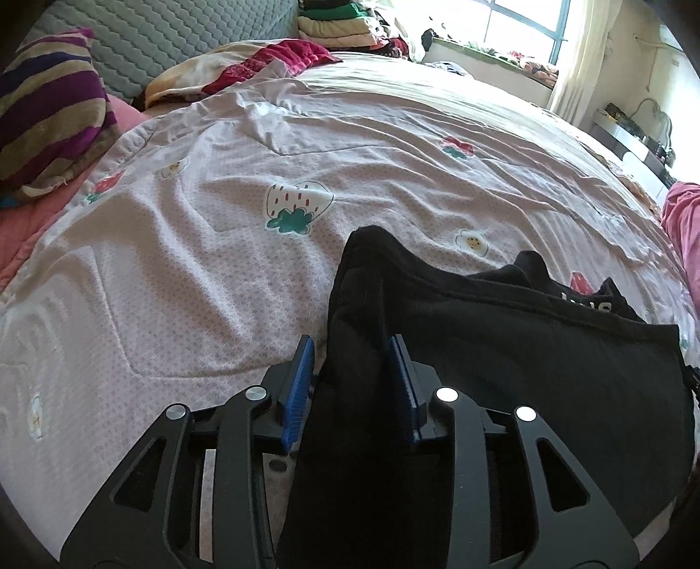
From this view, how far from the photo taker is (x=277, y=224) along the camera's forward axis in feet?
0.656

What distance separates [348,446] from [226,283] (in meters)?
0.123

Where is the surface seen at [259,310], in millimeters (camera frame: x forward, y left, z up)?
(152, 53, -18)

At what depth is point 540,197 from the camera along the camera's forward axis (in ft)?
0.927

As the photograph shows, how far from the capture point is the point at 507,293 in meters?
0.154

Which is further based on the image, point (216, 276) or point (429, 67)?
point (429, 67)

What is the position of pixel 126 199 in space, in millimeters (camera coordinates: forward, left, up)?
(172, 199, 71)

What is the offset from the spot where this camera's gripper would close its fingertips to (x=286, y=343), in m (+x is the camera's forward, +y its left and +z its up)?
(0.009, 0.033, 0.000)

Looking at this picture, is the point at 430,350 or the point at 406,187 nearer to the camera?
the point at 430,350

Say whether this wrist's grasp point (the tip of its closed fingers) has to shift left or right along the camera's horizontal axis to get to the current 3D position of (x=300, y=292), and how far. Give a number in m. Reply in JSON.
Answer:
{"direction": "left", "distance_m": 0.029}

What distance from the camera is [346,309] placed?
0.129 metres

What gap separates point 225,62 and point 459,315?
0.748 meters

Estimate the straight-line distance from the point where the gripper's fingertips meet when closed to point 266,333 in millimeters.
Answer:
47

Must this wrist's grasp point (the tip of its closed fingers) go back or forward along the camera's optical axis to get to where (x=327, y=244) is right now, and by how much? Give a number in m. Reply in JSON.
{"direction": "forward", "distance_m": 0.055}

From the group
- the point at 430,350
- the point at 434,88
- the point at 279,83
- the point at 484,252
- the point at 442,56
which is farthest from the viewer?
the point at 442,56

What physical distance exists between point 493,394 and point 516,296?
7.4 cm

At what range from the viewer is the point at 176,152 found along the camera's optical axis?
0.253 metres

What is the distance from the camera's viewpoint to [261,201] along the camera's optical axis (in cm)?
21.3

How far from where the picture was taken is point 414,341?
132 mm

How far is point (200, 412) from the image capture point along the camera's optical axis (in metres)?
0.070

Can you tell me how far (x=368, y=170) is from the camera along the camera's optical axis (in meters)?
0.251

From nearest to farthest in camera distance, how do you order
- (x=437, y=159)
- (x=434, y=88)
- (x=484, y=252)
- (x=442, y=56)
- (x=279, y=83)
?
(x=484, y=252), (x=437, y=159), (x=279, y=83), (x=434, y=88), (x=442, y=56)

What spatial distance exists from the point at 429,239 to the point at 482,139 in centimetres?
29.9

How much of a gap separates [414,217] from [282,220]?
0.352 feet

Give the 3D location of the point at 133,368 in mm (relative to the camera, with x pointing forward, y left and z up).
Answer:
(115, 129, -53)

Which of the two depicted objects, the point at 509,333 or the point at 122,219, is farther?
the point at 122,219

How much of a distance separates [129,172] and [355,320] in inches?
13.19
